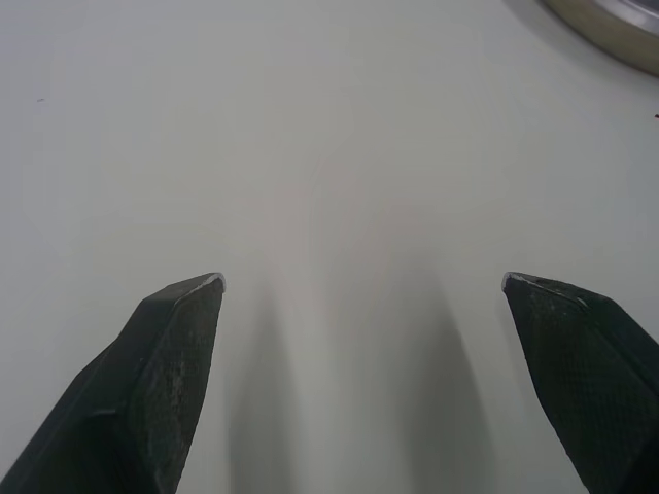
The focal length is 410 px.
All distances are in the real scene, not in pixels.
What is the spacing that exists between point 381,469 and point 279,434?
0.092 ft

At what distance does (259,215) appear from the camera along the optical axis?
13.6 cm

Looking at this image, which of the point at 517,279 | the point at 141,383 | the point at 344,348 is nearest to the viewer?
the point at 141,383

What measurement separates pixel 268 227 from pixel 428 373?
0.218 feet

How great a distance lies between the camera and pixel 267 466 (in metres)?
0.106

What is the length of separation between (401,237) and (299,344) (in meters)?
0.046

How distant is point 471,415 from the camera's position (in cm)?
10.7

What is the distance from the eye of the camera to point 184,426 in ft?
0.239

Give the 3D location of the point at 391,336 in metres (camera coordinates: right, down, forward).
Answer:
(0.017, 0.026, 0.117)

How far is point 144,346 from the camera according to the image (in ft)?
0.207

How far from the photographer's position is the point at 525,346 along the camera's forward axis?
0.295 feet

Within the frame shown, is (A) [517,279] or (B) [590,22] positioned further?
(B) [590,22]

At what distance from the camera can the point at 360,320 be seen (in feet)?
0.393

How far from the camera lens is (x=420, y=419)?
108mm

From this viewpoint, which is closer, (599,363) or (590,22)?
(599,363)

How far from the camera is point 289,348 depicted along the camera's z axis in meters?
0.118

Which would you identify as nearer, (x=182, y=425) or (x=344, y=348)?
(x=182, y=425)

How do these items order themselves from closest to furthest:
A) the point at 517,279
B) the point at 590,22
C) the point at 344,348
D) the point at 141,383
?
the point at 141,383
the point at 517,279
the point at 344,348
the point at 590,22

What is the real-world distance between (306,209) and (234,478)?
0.266 ft

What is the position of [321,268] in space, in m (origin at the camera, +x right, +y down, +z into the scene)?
(-0.003, 0.007, 0.127)

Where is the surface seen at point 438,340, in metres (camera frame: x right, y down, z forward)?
(0.030, 0.027, 0.117)

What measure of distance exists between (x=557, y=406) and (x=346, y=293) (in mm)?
63

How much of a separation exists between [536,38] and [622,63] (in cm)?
3.3
